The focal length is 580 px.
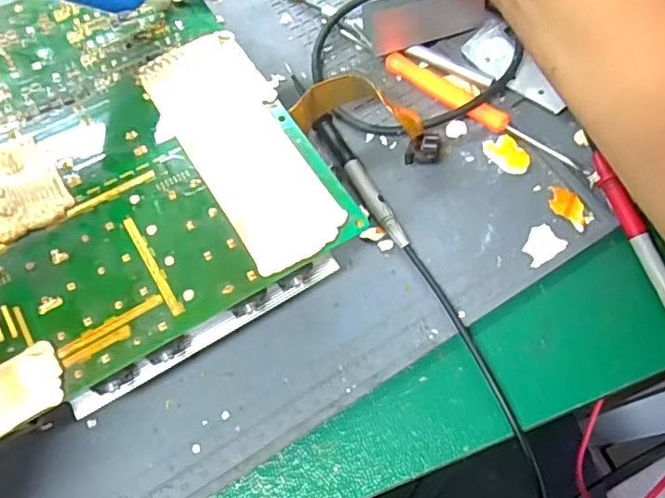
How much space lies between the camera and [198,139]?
0.871 feet

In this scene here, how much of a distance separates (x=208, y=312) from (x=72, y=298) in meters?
0.055

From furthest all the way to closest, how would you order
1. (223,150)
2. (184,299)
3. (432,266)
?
(432,266)
(223,150)
(184,299)

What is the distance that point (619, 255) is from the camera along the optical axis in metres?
0.285

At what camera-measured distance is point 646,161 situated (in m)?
0.248

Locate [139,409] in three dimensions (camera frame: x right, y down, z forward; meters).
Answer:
(-0.090, 0.075, 0.272)

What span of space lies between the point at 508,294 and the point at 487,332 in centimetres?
2.1

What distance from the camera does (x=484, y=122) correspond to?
0.315 metres

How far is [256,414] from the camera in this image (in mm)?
268

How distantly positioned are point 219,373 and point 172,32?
0.172 m

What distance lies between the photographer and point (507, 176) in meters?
0.308

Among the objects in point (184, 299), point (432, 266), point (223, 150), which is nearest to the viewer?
point (184, 299)

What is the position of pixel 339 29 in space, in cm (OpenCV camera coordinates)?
(0.5, -13.3, 35.3)

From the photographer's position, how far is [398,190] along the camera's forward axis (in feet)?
1.014

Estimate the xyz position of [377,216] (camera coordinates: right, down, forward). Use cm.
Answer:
(2.3, -1.7, 29.8)

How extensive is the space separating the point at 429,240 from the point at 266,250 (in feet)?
0.309

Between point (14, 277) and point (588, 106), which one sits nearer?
point (14, 277)

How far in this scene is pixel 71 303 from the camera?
9.13 inches

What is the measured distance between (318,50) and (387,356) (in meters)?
0.183

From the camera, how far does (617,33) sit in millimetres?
240

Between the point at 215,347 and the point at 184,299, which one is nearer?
the point at 184,299
